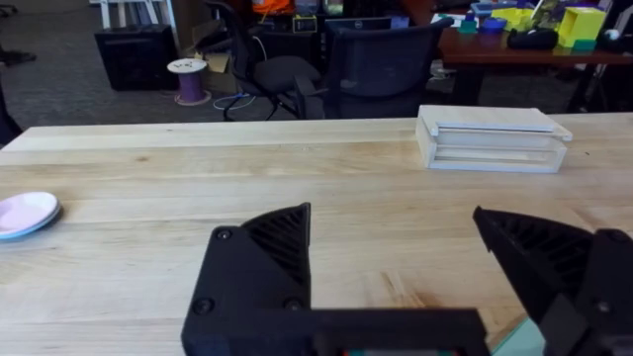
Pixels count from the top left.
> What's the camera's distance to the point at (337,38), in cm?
126.5cm
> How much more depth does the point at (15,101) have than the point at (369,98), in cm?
157.9cm
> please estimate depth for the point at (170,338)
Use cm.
31.5cm
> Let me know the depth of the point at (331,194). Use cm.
46.8cm
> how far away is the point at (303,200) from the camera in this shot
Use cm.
46.0cm
